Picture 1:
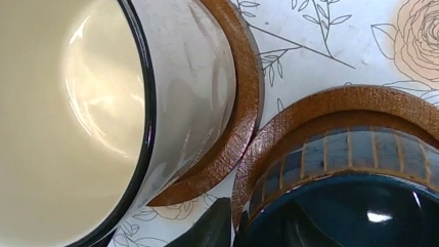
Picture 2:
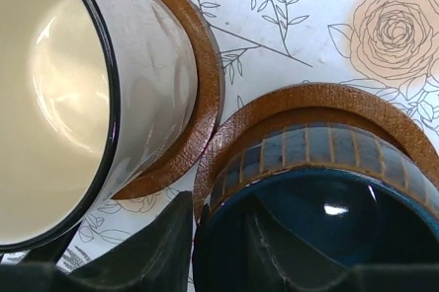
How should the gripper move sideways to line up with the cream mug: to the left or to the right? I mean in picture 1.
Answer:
left
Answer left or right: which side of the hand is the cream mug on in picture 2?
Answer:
left
